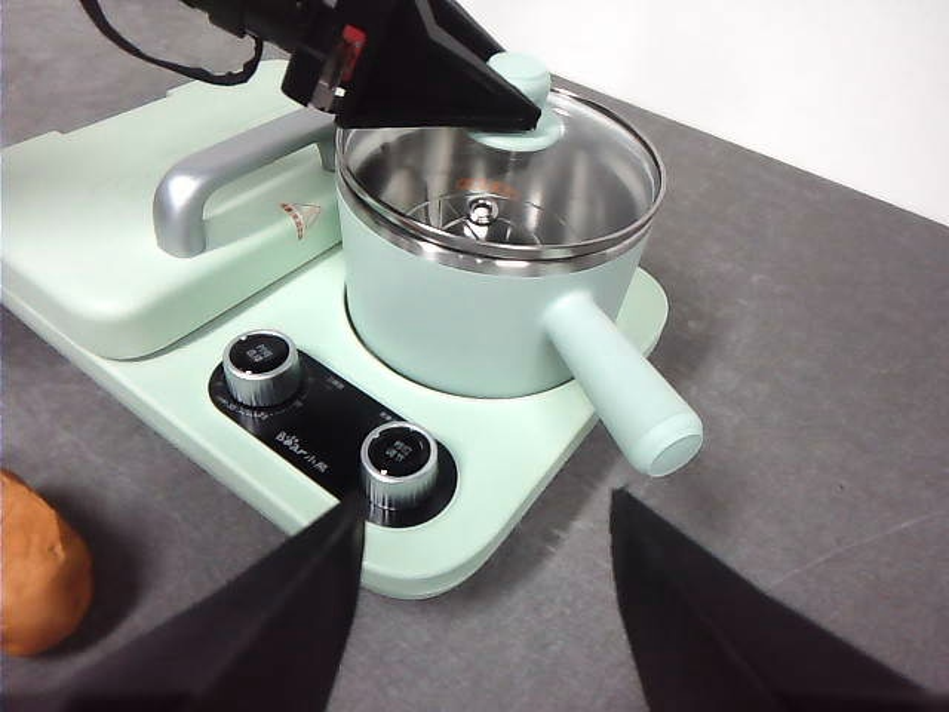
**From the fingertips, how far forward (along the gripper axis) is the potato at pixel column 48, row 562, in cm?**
11.5 centimetres

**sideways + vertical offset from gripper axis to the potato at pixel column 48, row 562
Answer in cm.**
17.6 centimetres left / 10.2 centimetres down

